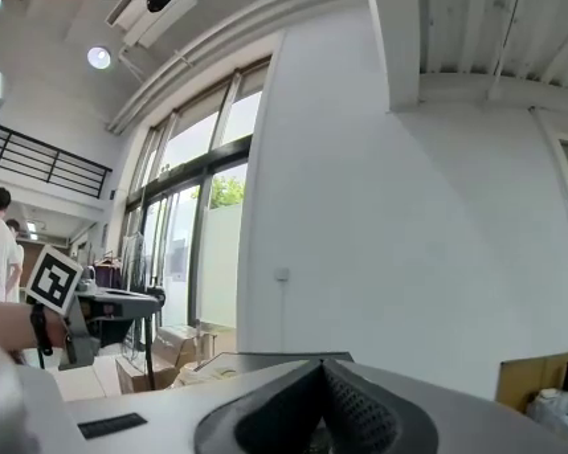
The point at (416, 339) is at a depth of 81 centimeters.
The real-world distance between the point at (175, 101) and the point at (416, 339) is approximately 534 centimeters.
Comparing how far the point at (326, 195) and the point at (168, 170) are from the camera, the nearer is the point at (326, 195).
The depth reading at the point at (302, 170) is 147 centimeters.
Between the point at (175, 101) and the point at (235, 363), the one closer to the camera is the point at (235, 363).
